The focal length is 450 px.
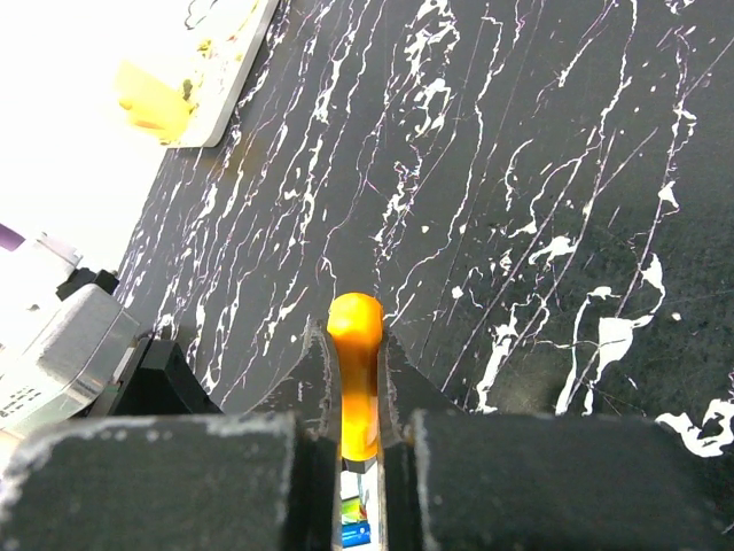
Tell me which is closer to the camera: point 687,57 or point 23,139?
point 687,57

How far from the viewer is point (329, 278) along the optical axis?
31.5 cm

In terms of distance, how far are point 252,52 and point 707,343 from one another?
1.798ft

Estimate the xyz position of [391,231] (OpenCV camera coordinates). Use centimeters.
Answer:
(1.3, -3.1, 28.6)

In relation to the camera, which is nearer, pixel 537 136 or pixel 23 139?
pixel 537 136

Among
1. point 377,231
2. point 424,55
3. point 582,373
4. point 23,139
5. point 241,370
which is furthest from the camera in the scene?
point 23,139

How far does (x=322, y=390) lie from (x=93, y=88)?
74.0cm

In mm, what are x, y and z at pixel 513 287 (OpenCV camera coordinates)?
(68, 3, 215)

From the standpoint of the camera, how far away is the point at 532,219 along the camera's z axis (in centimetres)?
21.9

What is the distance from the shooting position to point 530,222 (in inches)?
8.65

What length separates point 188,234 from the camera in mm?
517

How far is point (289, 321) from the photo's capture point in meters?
0.331

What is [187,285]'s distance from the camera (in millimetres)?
477

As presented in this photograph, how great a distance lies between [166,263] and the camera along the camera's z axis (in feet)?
1.766

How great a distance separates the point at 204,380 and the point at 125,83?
1.363 ft

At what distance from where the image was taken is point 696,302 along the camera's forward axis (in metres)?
0.163

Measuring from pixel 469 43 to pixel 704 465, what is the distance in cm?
26.1

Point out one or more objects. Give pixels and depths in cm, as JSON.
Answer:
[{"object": "screwdriver", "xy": [356, 379], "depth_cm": 12.8}]
